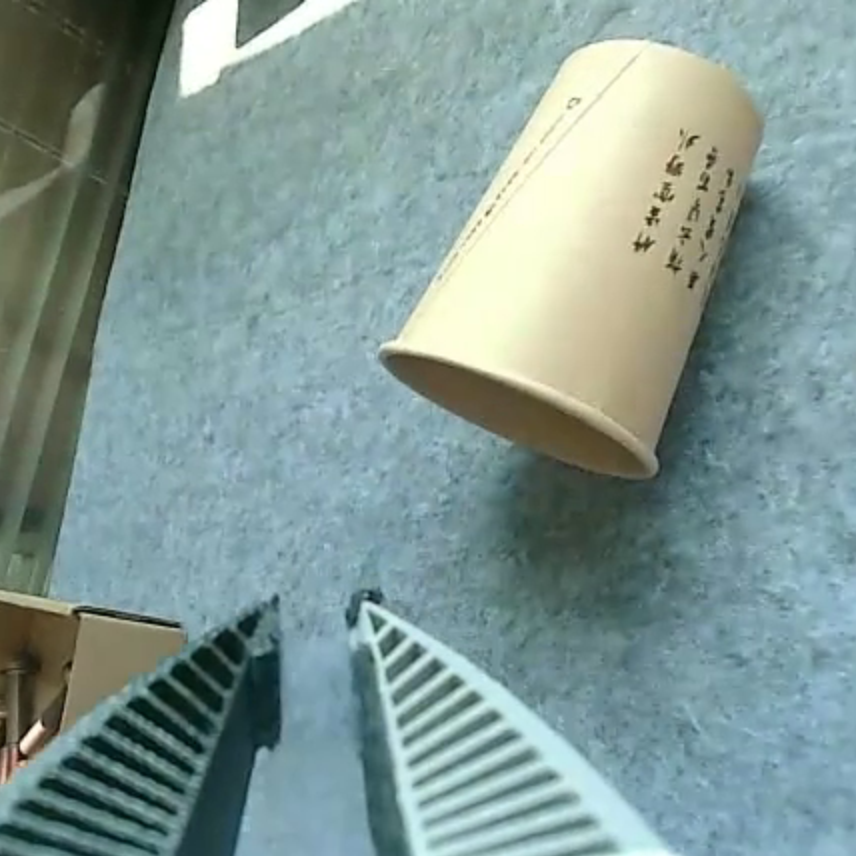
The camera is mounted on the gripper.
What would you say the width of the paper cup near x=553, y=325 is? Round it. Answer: Something like 6 cm.
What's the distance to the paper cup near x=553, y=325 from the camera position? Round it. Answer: Approximately 20 cm.
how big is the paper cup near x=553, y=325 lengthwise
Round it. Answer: Probably 10 cm.
